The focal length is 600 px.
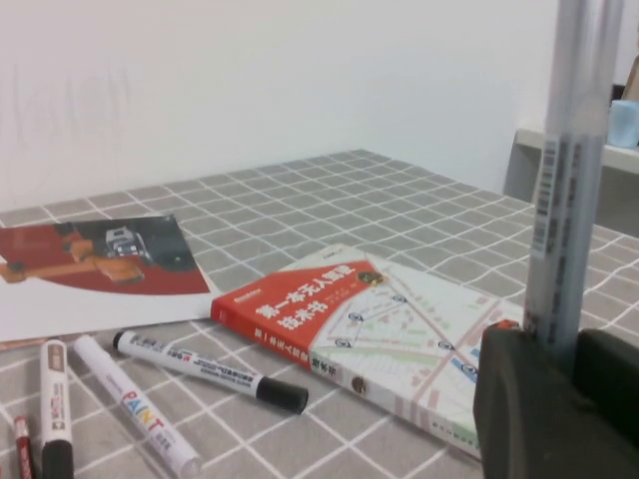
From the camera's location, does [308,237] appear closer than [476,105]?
Yes

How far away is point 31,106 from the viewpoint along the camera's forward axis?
64.9 centimetres

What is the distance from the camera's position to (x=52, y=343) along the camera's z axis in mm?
412

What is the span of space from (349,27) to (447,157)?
0.388 metres

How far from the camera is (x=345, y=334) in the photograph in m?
0.453

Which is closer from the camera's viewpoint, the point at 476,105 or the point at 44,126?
the point at 44,126

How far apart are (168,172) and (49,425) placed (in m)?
0.500

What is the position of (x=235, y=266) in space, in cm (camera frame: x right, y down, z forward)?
(-7.5, 1.8, 58.0)

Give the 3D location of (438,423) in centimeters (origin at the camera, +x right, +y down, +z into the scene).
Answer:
(7.7, 10.9, 37.6)

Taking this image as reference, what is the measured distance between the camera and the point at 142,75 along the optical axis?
0.721m

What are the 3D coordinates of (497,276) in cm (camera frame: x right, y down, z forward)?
(18.5, 2.9, 60.9)

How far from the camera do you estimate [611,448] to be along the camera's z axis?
74 mm

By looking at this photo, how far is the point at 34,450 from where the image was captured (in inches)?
13.30

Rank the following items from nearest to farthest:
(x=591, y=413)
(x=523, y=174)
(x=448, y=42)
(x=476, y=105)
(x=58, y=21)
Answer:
(x=591, y=413), (x=58, y=21), (x=448, y=42), (x=476, y=105), (x=523, y=174)

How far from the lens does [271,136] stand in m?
0.895

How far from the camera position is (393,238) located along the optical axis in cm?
68.6

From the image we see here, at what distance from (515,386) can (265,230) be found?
0.594 meters

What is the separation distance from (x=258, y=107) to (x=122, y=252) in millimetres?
357

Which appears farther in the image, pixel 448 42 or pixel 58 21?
pixel 448 42

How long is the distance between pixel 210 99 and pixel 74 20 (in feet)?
0.648

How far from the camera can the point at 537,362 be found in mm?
99

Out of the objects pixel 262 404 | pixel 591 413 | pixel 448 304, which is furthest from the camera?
pixel 448 304

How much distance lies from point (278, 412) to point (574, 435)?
0.325m
